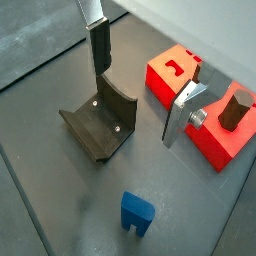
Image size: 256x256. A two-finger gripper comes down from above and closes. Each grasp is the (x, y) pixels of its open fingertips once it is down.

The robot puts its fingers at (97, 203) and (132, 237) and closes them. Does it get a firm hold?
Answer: No

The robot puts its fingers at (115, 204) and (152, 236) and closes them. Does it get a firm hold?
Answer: Yes

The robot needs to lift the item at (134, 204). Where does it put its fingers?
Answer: [[131, 234], [140, 195]]

